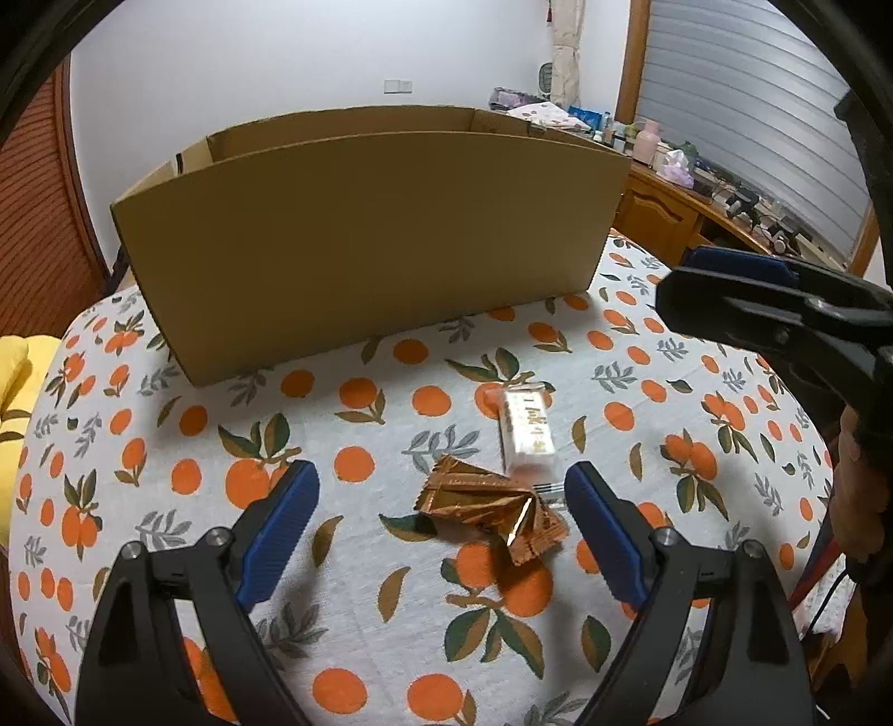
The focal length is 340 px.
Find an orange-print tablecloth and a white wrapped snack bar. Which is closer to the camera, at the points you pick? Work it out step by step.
Orange-print tablecloth: at (358, 587), depth ≈ 11.4 cm
White wrapped snack bar: at (528, 433), depth ≈ 15.4 cm
Comparison: 11.4 < 15.4
Answer: orange-print tablecloth
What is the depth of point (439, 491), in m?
0.134
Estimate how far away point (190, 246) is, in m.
0.114
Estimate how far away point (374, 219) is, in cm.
15.0
